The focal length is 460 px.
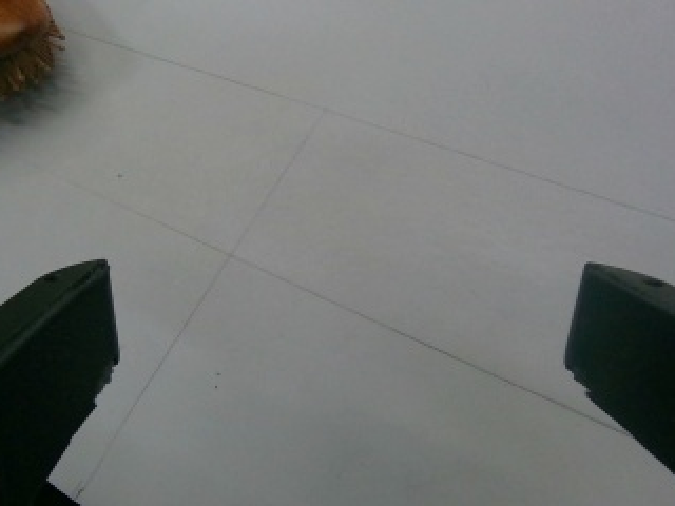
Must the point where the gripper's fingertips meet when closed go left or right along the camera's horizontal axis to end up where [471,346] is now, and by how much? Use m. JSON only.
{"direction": "right", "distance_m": 0.052}

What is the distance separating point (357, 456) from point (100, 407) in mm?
100

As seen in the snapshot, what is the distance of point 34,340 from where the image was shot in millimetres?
64

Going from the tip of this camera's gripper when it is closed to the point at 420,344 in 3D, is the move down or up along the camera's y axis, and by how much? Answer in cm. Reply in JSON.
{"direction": "down", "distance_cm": 2.9}

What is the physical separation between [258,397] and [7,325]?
4.66 inches

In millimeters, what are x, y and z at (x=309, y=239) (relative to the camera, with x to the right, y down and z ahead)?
(-13, -6, 203)

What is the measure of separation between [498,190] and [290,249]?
9.7 centimetres

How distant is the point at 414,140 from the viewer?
0.23 m

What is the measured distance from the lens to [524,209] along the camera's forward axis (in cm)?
20.6

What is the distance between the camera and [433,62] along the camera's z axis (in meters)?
0.25

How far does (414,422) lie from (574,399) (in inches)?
2.25

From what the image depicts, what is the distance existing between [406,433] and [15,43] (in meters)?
0.24

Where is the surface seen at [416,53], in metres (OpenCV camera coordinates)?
(0.042, -0.108, 0.252)

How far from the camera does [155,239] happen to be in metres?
0.20

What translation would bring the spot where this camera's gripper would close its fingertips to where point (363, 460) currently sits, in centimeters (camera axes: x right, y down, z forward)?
(1.0, 6.6, 4.9)

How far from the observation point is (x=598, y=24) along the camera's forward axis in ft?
0.84

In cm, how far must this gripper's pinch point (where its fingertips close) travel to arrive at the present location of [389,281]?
8.3

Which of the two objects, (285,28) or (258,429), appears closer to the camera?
(258,429)

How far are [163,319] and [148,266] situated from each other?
2.7cm

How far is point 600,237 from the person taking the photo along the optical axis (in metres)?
0.20

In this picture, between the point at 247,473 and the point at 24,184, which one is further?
the point at 24,184

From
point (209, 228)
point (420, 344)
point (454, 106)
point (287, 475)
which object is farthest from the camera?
point (454, 106)

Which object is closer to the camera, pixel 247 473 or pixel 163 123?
pixel 247 473

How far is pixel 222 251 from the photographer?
0.20 meters

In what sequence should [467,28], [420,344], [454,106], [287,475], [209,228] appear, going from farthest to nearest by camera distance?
[467,28], [454,106], [209,228], [420,344], [287,475]

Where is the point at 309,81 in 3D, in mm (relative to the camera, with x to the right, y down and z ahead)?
(-16, -93, 246)

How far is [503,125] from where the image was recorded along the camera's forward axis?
228 millimetres
